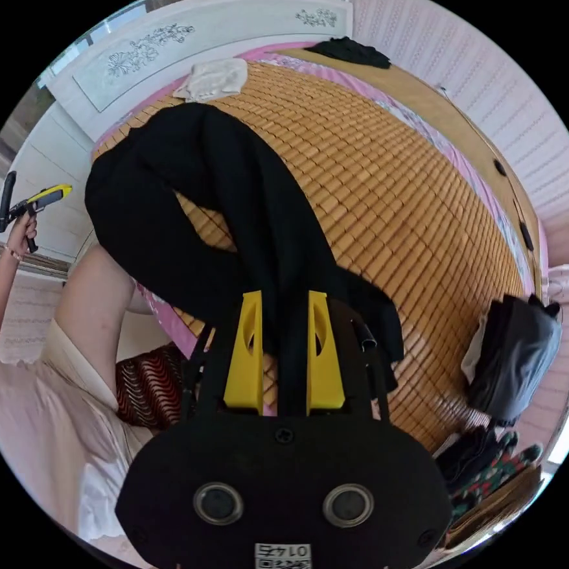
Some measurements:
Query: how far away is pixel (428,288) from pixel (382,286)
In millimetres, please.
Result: I get 121 mm.
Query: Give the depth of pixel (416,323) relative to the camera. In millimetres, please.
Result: I'd say 291 mm.
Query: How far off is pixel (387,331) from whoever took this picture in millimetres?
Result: Somewhere near 265 mm.
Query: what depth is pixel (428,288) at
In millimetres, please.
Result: That's 305 mm.
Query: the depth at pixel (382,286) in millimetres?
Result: 302 mm or so.
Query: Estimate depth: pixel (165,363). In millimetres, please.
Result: Maybe 410 mm.
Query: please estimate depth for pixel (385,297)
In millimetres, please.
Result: Maybe 286 mm.
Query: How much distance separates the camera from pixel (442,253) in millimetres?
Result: Around 318 mm.
